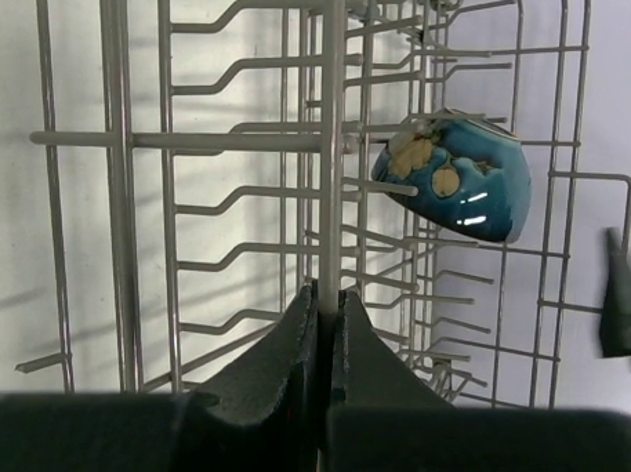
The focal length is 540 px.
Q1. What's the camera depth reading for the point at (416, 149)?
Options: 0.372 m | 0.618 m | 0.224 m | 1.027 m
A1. 0.372 m

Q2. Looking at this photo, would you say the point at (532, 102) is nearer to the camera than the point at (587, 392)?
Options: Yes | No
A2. Yes

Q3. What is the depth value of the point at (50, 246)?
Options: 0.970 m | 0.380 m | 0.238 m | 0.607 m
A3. 0.238 m

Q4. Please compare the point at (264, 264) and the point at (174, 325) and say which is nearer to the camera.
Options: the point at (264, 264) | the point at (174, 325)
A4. the point at (174, 325)

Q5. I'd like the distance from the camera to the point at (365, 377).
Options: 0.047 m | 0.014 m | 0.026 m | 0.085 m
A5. 0.085 m

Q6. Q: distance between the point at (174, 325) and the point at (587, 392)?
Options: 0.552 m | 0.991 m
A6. 0.552 m

